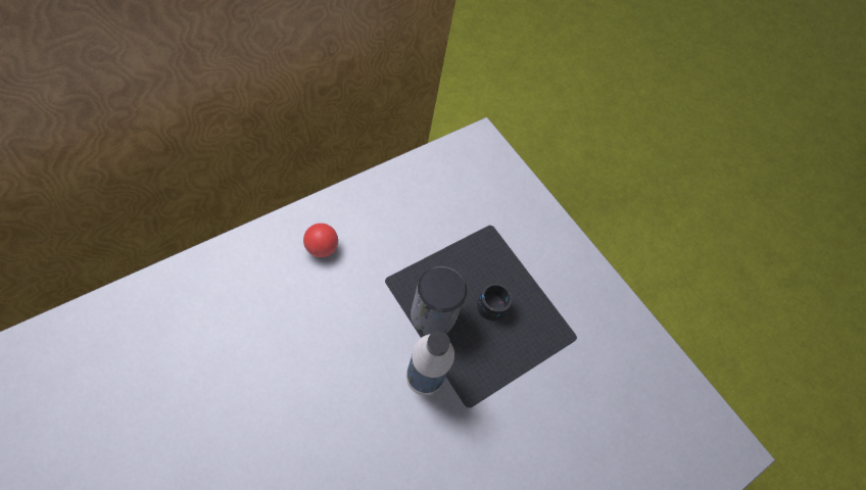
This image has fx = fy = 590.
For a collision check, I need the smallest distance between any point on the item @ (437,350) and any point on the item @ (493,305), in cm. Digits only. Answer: 11.2
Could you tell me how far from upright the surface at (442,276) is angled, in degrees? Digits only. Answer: 90
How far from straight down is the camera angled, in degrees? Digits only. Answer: 30
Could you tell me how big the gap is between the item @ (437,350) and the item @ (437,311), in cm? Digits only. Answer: 3.6
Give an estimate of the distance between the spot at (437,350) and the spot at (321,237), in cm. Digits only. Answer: 29.5
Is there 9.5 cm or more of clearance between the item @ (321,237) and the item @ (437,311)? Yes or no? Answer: Yes
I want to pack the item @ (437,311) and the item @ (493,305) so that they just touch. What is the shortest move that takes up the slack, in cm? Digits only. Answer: 3.8
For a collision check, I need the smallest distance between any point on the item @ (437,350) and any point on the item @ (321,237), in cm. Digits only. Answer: 22.0
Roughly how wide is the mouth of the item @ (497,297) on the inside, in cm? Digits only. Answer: 4.2
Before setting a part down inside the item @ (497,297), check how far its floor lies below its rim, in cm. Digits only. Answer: 3.5
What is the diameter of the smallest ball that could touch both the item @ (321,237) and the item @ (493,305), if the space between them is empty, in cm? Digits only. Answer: 24.8
